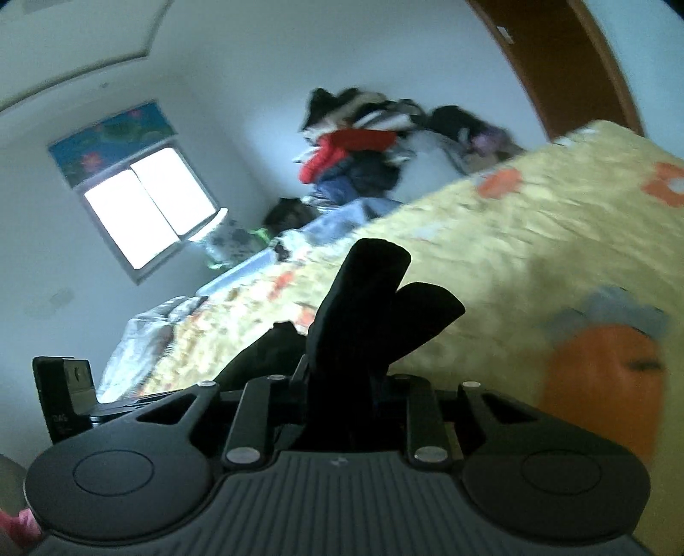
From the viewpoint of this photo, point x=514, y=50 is 1.47 m away.
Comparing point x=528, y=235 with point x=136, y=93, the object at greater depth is point x=136, y=93.
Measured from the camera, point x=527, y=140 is 1.85 m away.
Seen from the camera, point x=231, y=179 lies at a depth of 2.98 m.
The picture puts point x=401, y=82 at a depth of 2.01 m.
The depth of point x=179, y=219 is 2.55 m.
